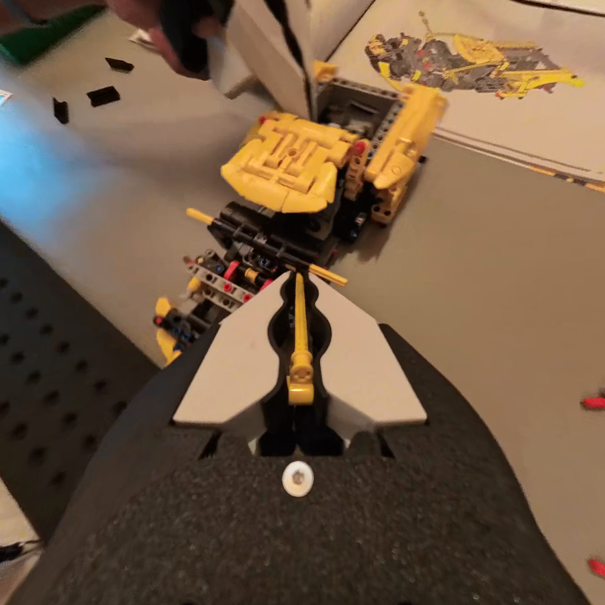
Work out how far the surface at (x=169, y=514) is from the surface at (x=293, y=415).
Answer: 0.127 meters.
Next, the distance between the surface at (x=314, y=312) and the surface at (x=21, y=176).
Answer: 0.361 meters.
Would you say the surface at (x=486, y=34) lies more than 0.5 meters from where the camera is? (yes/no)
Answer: No.
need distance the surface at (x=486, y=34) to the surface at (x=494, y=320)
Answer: 0.288 meters.
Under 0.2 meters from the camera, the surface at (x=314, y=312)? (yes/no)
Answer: Yes.
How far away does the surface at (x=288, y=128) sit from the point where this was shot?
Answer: 0.152 meters.
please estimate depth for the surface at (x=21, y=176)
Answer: 0.265 meters.
